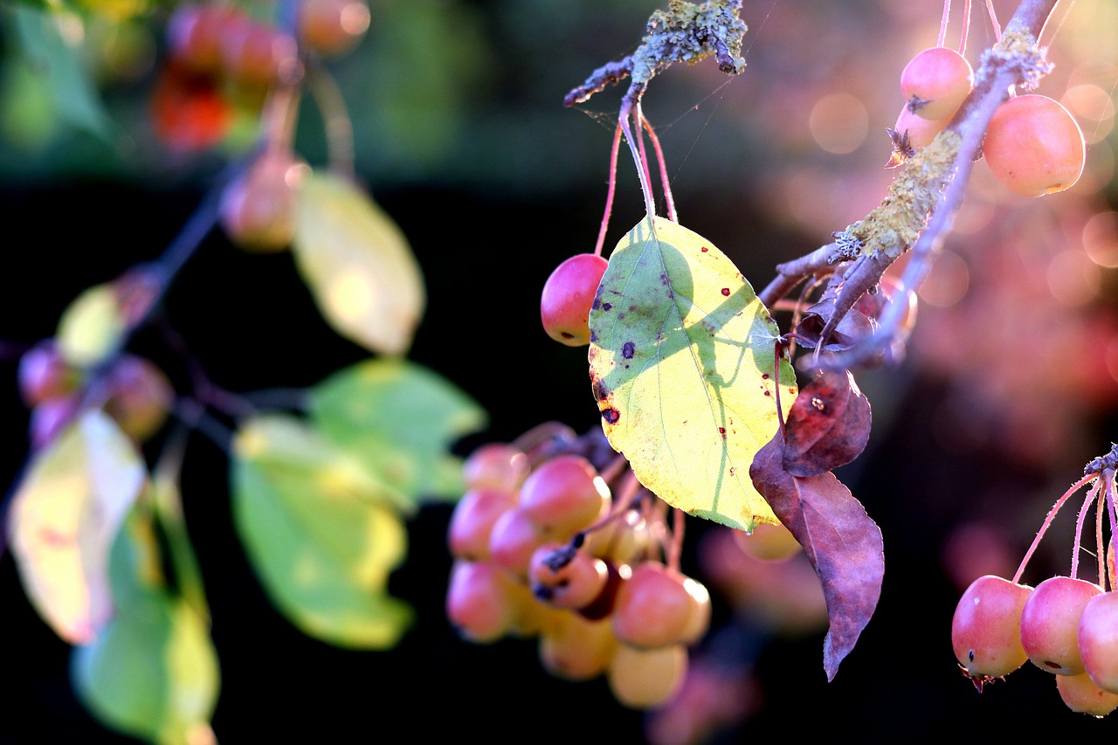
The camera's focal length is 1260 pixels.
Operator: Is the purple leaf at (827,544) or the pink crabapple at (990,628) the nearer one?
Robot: purple leaf
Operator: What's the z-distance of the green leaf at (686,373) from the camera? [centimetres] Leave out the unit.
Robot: 17
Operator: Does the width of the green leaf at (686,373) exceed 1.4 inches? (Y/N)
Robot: N
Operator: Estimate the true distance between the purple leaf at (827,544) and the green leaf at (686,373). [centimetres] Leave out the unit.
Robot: 3
